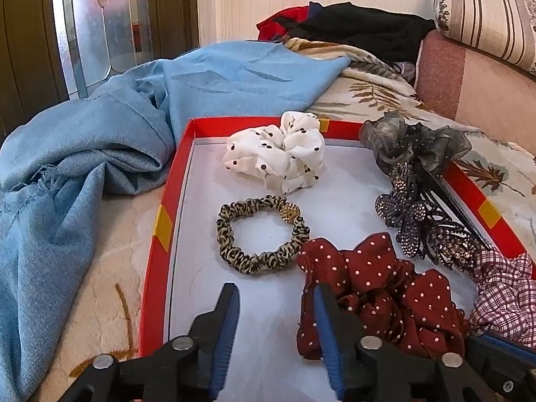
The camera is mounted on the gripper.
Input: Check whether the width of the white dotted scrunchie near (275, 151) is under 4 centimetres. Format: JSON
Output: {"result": false}
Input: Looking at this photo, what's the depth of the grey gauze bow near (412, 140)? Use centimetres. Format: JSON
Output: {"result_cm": 21.9}
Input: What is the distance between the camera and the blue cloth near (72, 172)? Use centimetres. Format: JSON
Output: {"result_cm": 17.4}
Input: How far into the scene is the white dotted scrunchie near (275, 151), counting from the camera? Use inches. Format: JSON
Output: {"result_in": 7.1}
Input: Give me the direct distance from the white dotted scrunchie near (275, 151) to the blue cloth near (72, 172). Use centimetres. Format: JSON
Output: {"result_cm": 16.7}
